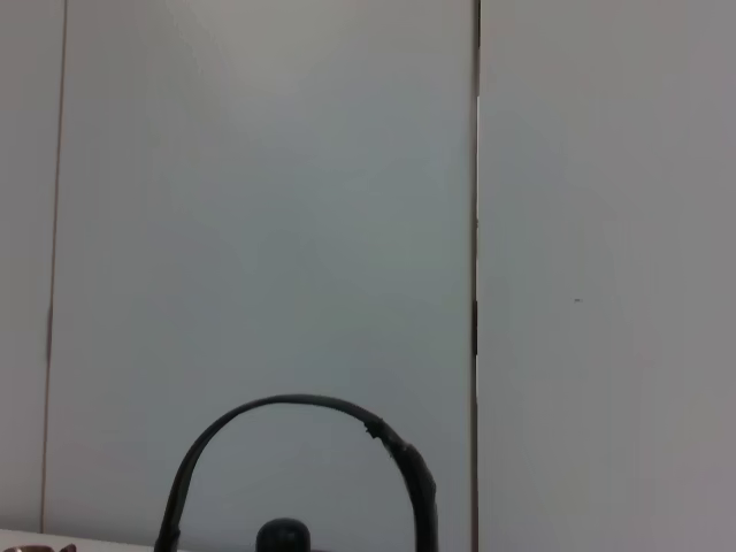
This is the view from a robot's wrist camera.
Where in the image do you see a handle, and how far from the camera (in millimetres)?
<421, 487>, 532 mm
